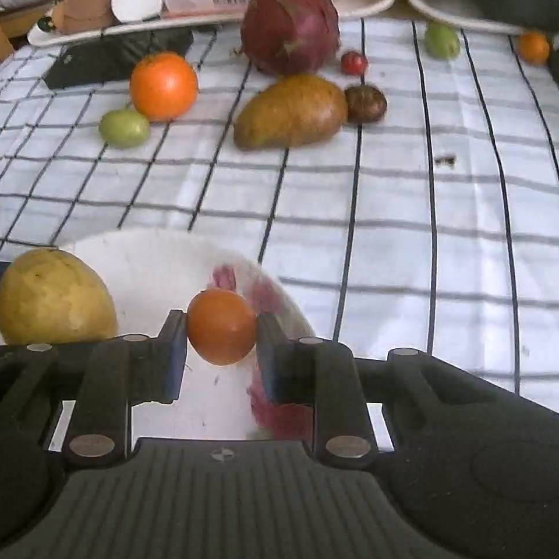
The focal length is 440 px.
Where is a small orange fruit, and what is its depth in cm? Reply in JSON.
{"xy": [220, 325], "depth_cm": 12.9}
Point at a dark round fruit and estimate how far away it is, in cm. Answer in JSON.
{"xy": [365, 101], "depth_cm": 26.8}
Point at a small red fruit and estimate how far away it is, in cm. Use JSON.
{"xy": [354, 62], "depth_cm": 30.1}
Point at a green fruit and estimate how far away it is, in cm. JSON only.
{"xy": [442, 41], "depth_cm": 29.2}
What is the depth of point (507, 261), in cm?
19.5
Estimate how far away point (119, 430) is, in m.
0.062
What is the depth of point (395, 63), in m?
0.309
